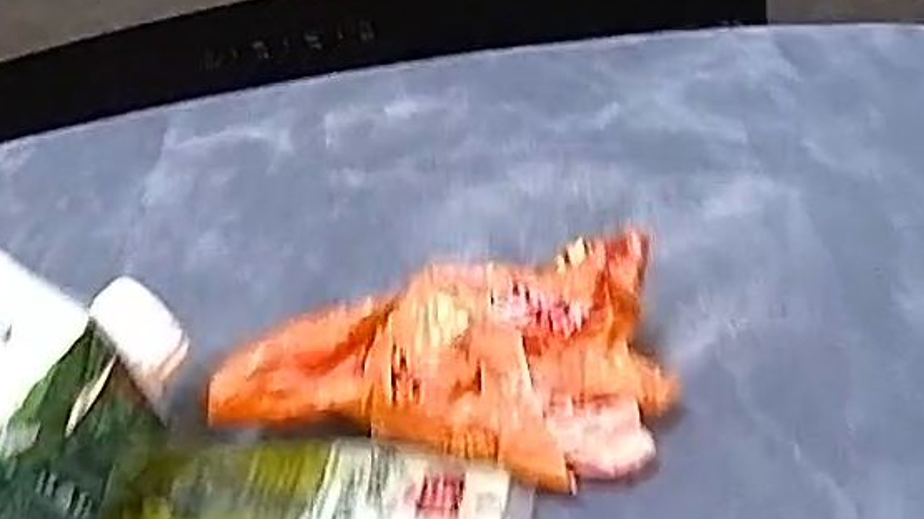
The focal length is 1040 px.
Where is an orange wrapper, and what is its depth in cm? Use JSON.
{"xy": [511, 365], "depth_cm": 21.9}
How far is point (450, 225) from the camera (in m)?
0.309
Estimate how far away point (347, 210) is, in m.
0.326
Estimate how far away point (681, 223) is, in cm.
28.6
